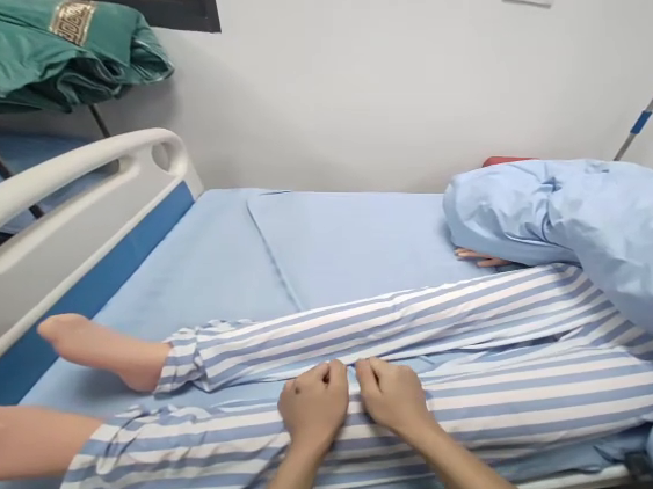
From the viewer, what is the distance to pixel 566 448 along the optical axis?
42.5 centimetres

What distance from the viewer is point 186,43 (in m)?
1.241

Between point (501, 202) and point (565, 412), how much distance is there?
0.465 meters

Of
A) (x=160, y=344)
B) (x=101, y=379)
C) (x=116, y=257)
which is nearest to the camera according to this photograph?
(x=160, y=344)

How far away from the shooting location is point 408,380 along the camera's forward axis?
426 mm

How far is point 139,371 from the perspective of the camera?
56.0cm

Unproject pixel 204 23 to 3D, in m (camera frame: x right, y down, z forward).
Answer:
(-0.351, -0.886, 1.188)

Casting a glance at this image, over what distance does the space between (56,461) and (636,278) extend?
0.714 metres

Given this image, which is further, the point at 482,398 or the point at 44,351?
the point at 44,351

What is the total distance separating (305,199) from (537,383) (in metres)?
0.839

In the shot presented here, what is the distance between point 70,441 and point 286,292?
1.199 ft

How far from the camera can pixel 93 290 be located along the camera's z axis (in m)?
0.715

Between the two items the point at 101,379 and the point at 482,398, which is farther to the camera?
the point at 101,379

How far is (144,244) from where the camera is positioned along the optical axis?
859 mm

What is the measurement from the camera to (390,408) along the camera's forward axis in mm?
391

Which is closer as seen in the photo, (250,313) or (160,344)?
(160,344)

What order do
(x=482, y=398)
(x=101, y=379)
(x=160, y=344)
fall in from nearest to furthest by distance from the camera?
(x=482, y=398), (x=160, y=344), (x=101, y=379)

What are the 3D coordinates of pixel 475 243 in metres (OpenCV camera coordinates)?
(0.342, -0.002, 0.774)

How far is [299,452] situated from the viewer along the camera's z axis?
0.367 m

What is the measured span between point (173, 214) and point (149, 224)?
0.114 meters

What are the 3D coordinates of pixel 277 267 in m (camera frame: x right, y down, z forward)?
(-0.090, 0.061, 0.812)

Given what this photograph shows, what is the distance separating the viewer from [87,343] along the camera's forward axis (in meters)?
0.533

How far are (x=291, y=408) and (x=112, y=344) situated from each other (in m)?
0.270
